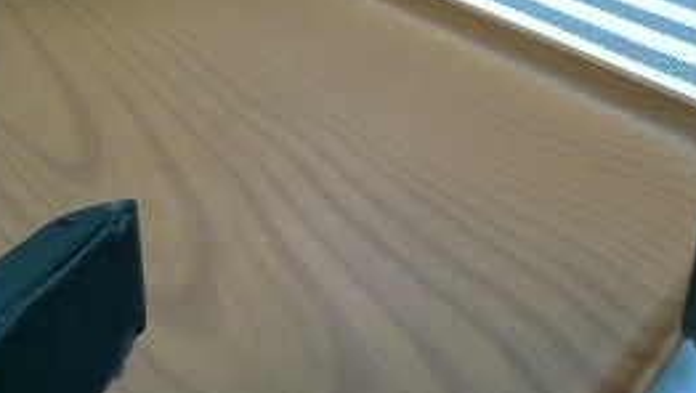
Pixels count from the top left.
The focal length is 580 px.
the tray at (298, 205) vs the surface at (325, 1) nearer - the tray at (298, 205)
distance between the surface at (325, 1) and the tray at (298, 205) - 4.5 inches
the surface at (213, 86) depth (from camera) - 8.6 inches
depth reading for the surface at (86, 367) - 2.9 inches
